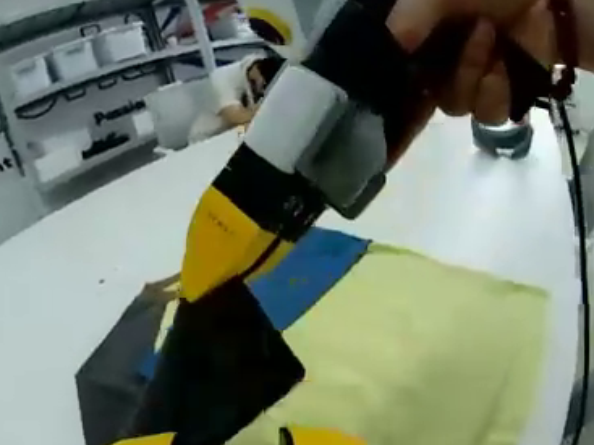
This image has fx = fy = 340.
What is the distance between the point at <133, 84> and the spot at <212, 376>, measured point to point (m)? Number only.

3.137

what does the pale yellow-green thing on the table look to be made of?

Fabric

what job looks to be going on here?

Someone seems to be handling or folding cloth on a white table.

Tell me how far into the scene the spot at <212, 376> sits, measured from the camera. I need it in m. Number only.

0.118

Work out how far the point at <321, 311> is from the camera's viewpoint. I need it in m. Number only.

0.348

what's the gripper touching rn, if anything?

Looks like dark fabric

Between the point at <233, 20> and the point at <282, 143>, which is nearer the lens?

point at <282, 143>

